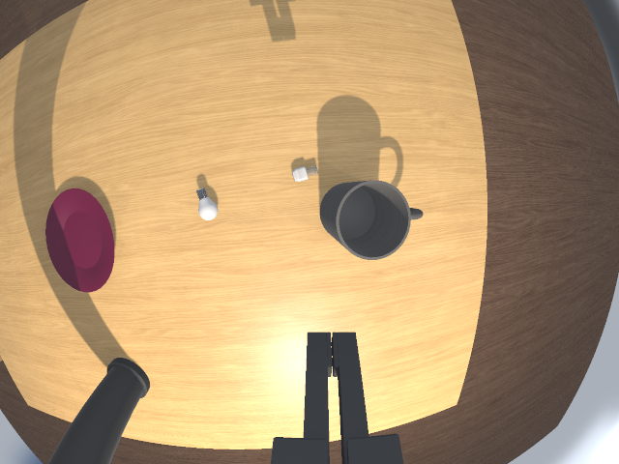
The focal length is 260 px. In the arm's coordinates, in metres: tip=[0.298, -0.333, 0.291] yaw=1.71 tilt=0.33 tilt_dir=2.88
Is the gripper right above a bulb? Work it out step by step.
Bulb: pixel (206, 205)
Going straight down, the gripper lands at: (298, 245)
Offset right in the picture ≈ -0.120 m
Offset up in the picture ≈ 0.059 m
Picture right, in the arm's axes = (cos(yaw), sin(yaw)) = (cos(1.71), sin(1.71)) = (-0.139, 0.990)
Picture up, in the arm's axes = (-sin(yaw), cos(yaw)) = (-0.990, -0.139)
Move = offset right × picture right + offset up × picture up = -0.120 × (-0.139, 0.990) + 0.059 × (-0.990, -0.139) = (-0.042, -0.127) m
Goal = tip + move = (0.298, -0.333) + (-0.042, -0.127) = (0.256, -0.460) m
Length of the move = √((-0.042)² + (-0.127)²) = 0.134 m
Lined up (within 0.02 m)? 0.134 ≥ 0.02, so no
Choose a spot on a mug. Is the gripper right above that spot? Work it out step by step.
Mug: pixel (368, 217)
Going straight down, the gripper lands at: (298, 245)
Offset right in the picture ≈ 0.098 m
Offset up in the picture ≈ 0.039 m
Picture right, in the arm's axes = (cos(yaw), sin(yaw)) = (cos(1.71), sin(1.71)) = (-0.139, 0.990)
Picture up, in the arm's axes = (-sin(yaw), cos(yaw)) = (-0.990, -0.139)
Move = offset right × picture right + offset up × picture up = 0.098 × (-0.139, 0.990) + 0.039 × (-0.990, -0.139) = (-0.052, 0.092) m
Goal = tip + move = (0.298, -0.333) + (-0.052, 0.092) = (0.246, -0.241) m
Length of the move = √((-0.052)² + 0.092²) = 0.106 m
Lined up (within 0.02 m)? 0.106 ≥ 0.02, so no
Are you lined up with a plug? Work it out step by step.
Plug: pixel (304, 173)
Going straight down, the gripper lands at: (298, 245)
Offset right in the picture ≈ 0.007 m
Offset up in the picture ≈ 0.098 m
Picture right, in the arm's axes = (cos(yaw), sin(yaw)) = (cos(1.71), sin(1.71)) = (-0.139, 0.990)
Picture up, in the arm's axes = (-sin(yaw), cos(yaw)) = (-0.990, -0.139)
Move = offset right × picture right + offset up × picture up = 0.007 × (-0.139, 0.990) + 0.098 × (-0.990, -0.139) = (-0.098, -0.007) m
Goal = tip + move = (0.298, -0.333) + (-0.098, -0.007) = (0.200, -0.340) m
Length of the move = √((-0.098)² + (-0.007)²) = 0.098 m
Lined up (within 0.02 m)? 0.098 ≥ 0.02, so no
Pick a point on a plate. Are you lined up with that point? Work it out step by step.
Plate: pixel (80, 240)
Going straight down, the gripper lands at: (298, 245)
Offset right in the picture ≈ -0.362 m
Offset up in the picture ≈ 0.010 m
Picture right, in the arm's axes = (cos(yaw), sin(yaw)) = (cos(1.71), sin(1.71)) = (-0.139, 0.990)
Picture up, in the arm's axes = (-sin(yaw), cos(yaw)) = (-0.990, -0.139)
Move = offset right × picture right + offset up × picture up = -0.362 × (-0.139, 0.990) + 0.010 × (-0.990, -0.139) = (0.040, -0.360) m
Goal = tip + move = (0.298, -0.333) + (0.040, -0.360) = (0.338, -0.693) m
Length of the move = √(0.040² + (-0.360)²) = 0.362 m
Lined up (within 0.02 m)? 0.362 ≥ 0.02, so no
